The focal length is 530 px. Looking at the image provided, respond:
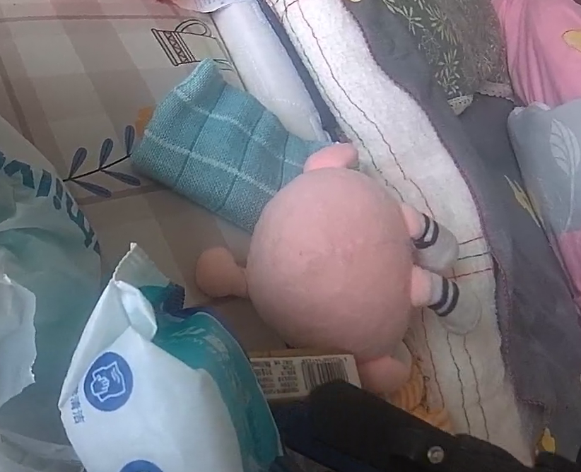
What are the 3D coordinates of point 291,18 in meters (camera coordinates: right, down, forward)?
(0.007, -0.167, 0.384)

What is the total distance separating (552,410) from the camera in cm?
39.3

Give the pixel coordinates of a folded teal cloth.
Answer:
[221, 160]

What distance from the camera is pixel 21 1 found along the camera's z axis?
298mm

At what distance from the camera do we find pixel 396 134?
365 millimetres

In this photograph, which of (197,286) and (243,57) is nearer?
(197,286)

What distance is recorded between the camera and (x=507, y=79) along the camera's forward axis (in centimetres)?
77.5

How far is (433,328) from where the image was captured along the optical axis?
0.314 metres

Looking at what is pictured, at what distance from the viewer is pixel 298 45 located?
385 mm

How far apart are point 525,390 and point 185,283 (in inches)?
10.77

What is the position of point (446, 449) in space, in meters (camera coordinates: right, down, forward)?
(0.051, 0.064, 0.152)

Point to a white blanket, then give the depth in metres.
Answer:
(361, 96), 0.370 metres

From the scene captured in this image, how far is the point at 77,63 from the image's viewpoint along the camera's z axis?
0.979ft

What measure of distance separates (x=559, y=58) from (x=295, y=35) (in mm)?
449

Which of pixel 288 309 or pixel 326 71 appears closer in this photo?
pixel 288 309

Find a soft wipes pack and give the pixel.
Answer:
[165,448]

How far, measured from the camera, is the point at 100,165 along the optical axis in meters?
0.272

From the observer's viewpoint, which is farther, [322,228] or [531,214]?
[531,214]

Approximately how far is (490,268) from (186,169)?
0.214 m

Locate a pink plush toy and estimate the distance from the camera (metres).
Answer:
[325, 280], 0.240 metres

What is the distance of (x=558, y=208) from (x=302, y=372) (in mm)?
453
